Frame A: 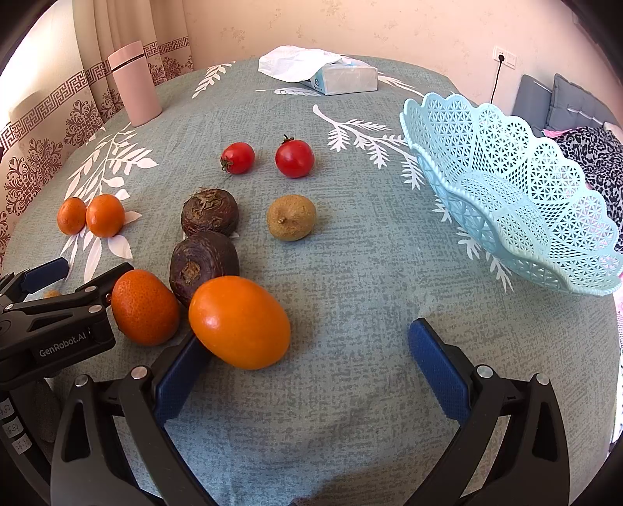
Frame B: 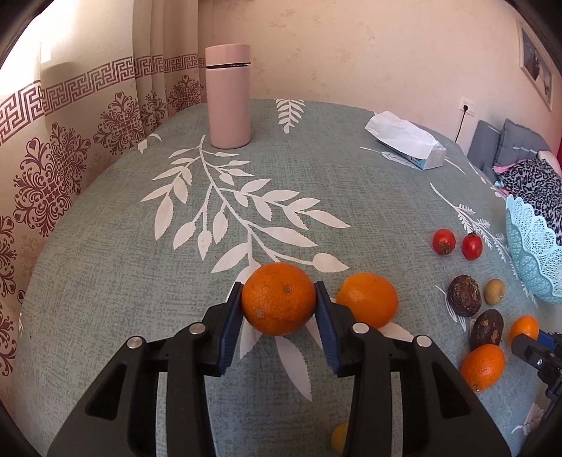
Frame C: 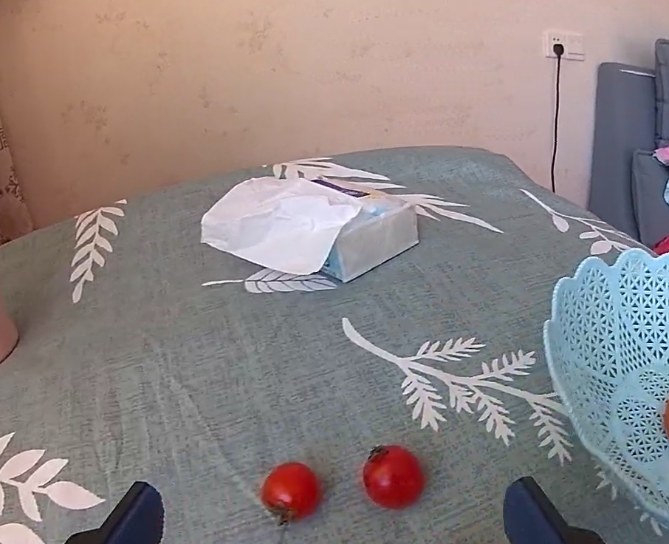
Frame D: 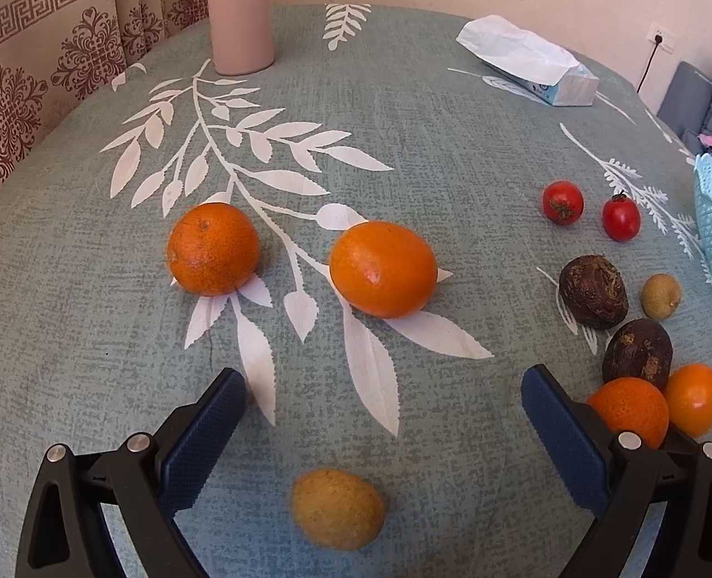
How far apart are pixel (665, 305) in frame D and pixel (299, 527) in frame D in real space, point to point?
It's about 204 millimetres.
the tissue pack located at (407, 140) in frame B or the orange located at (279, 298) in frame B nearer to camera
The orange.
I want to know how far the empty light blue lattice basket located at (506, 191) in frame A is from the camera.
That's 159 millimetres.
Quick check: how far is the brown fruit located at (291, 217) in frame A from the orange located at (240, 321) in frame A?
About 65 millimetres.
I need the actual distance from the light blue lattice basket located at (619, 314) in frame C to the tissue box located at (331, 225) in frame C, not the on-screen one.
Approximately 211 millimetres.
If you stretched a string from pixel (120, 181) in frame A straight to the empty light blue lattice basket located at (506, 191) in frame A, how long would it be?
Just about 396 millimetres.
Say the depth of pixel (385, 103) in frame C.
That's 1129 millimetres.
